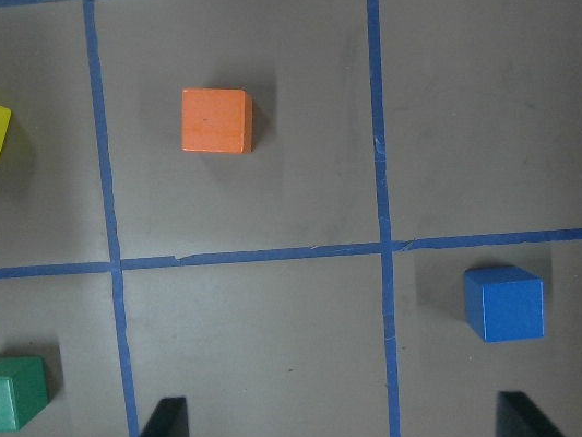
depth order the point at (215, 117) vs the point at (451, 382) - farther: the point at (451, 382)
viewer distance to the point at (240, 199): 0.453m
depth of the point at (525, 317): 0.402m
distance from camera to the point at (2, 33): 0.446m
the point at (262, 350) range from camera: 0.468m
